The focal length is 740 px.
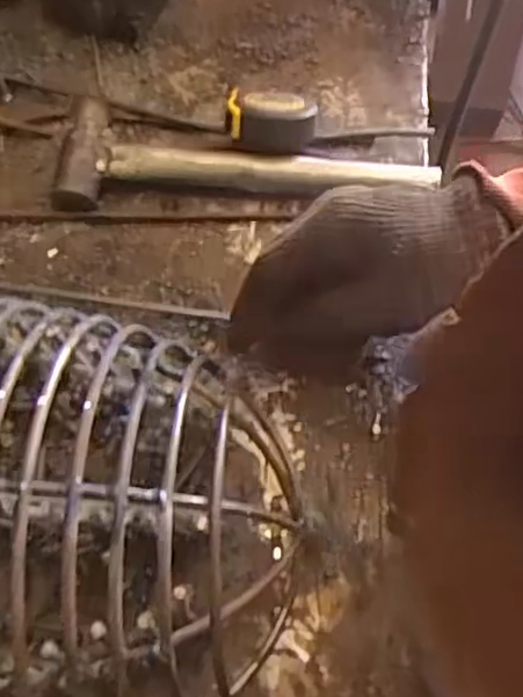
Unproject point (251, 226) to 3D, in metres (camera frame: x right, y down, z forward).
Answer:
(-0.007, -0.080, 0.483)

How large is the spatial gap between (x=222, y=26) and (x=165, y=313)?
0.23 m

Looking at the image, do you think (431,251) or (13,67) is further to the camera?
(13,67)

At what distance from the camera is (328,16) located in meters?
0.54

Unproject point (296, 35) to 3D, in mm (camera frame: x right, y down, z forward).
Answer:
(25, -228, 536)

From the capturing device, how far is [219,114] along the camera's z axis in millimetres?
513

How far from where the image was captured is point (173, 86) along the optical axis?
1.708ft

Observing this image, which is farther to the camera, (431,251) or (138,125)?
(138,125)

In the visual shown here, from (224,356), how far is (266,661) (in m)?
0.17

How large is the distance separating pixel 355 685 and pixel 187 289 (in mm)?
245

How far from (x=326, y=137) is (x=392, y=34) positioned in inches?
4.07

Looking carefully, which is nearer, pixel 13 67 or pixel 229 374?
pixel 229 374

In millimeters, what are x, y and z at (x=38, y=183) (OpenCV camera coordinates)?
(-148, -110, 488)

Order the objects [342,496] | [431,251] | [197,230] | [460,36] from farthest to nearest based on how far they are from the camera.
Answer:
[460,36] > [197,230] > [342,496] > [431,251]

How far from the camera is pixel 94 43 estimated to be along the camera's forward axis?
1.720 feet

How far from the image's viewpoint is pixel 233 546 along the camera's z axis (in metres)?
0.41

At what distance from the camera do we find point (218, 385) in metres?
0.45

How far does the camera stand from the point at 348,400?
0.44 metres

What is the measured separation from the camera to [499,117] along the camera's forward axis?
1.50 metres

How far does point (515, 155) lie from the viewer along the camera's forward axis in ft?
4.98

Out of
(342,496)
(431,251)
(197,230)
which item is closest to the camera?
(431,251)

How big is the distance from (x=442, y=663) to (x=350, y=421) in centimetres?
26.4

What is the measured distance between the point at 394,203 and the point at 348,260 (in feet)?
0.13
